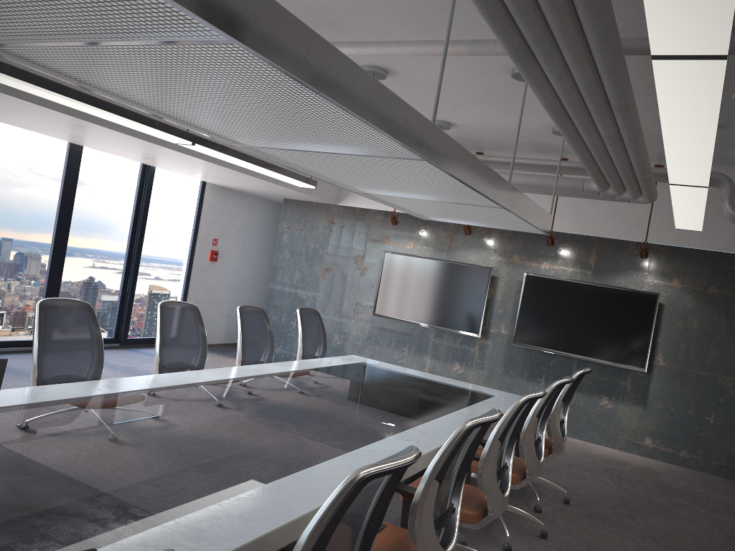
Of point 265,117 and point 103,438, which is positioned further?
point 265,117

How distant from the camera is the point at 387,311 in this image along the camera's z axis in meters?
9.08

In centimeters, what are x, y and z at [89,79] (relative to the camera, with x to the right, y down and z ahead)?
(-128, -90, 293)

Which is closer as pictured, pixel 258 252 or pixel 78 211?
pixel 78 211

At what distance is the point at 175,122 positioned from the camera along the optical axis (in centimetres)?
356

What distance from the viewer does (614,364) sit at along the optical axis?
7.67 m

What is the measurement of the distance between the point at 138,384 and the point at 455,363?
554cm

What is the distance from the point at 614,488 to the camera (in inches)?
238

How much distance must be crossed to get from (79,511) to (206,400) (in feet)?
5.53

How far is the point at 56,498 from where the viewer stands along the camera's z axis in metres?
2.11

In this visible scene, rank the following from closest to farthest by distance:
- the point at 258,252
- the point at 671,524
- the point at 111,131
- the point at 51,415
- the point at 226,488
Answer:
the point at 226,488 → the point at 51,415 → the point at 671,524 → the point at 111,131 → the point at 258,252

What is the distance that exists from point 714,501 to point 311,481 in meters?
5.21

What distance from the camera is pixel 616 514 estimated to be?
17.3 ft

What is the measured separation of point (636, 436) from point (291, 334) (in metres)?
5.07

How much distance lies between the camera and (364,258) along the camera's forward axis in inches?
371

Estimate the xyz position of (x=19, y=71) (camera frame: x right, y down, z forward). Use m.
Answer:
(-2.18, -1.28, 3.98)

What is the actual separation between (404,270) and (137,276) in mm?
3740

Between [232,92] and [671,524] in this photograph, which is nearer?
[232,92]

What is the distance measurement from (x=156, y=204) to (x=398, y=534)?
714 cm

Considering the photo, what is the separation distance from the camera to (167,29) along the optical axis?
2020mm

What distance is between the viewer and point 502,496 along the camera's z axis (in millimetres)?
3490

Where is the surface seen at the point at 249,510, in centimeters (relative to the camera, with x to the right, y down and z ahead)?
(-42, 84, 227)

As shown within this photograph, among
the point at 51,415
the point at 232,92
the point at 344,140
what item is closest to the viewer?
the point at 232,92
